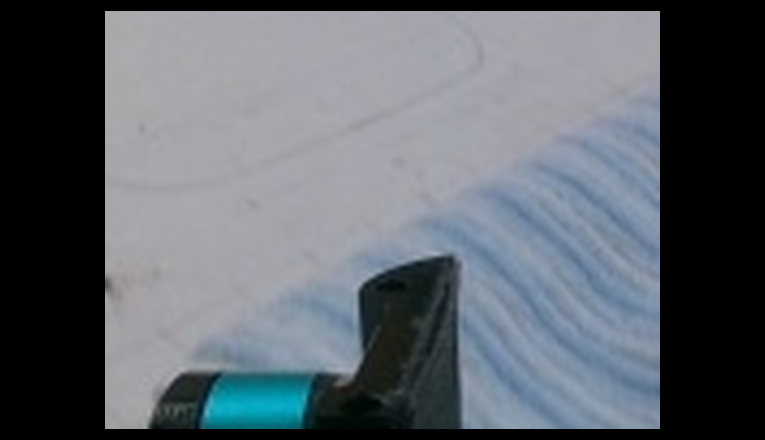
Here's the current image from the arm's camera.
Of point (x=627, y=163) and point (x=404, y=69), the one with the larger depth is point (x=404, y=69).
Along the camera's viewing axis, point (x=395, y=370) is three inches out.
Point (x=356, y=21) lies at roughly twelve inches from the camera.
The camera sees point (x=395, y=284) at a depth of four inches.
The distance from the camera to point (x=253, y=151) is ten inches.
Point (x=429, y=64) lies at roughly twelve inches from the camera.
